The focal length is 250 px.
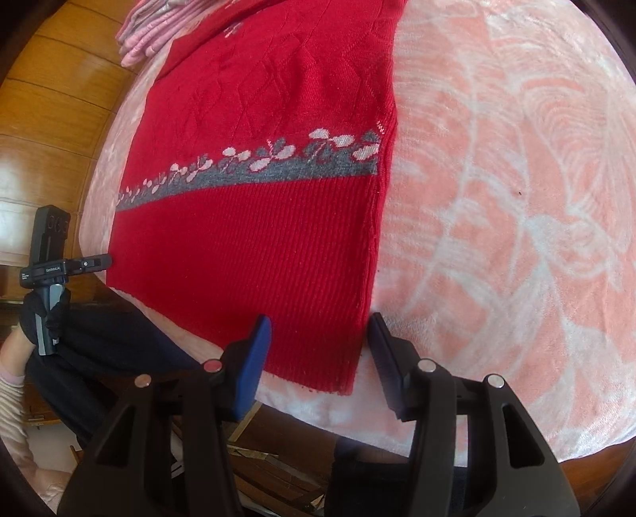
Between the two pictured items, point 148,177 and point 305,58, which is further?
point 148,177

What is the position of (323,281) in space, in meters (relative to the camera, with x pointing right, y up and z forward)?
(0.002, -0.010, 0.121)

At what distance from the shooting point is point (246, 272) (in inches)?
5.59

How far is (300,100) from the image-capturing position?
14.0 centimetres

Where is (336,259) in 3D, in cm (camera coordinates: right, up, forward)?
(0.9, 0.1, 11.9)

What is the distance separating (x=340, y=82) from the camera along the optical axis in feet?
0.420

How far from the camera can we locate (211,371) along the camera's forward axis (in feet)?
0.239

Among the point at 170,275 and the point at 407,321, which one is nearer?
the point at 407,321

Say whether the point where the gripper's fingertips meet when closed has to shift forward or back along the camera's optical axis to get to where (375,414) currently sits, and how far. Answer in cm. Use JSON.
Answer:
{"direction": "back", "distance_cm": 2.6}

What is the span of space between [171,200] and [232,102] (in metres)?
0.107

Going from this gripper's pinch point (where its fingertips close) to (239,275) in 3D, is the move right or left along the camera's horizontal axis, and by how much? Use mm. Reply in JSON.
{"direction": "left", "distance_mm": 50}

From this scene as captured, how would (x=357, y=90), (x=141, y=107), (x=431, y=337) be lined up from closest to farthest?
(x=431, y=337), (x=357, y=90), (x=141, y=107)

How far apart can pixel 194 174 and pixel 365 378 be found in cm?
19.9

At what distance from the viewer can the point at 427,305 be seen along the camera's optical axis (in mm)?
100

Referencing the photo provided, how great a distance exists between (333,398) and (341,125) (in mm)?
151

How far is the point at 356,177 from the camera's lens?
119 mm

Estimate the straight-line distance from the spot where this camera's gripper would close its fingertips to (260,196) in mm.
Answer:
87

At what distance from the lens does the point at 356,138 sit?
121 mm

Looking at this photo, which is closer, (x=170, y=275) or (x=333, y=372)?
(x=333, y=372)

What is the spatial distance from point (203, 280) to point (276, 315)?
67 millimetres

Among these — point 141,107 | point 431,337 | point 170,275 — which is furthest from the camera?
point 141,107

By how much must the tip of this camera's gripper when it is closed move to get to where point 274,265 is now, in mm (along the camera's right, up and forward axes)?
(-26, 34, 5)

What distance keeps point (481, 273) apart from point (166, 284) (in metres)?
0.223

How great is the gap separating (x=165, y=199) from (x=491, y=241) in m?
0.258

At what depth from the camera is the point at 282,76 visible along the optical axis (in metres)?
0.150

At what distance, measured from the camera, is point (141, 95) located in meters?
0.338

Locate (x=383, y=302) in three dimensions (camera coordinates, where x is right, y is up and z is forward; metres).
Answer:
(0.030, -0.019, 0.109)
